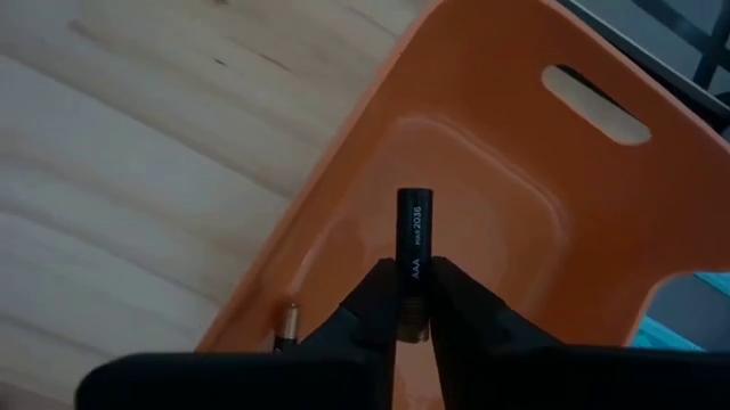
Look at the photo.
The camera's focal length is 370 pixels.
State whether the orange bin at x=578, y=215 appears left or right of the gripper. Right, no doubt.
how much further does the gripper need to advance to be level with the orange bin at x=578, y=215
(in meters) Around 0.08 meters to go.
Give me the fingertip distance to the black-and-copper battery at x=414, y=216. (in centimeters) Roughly 2 centimeters.
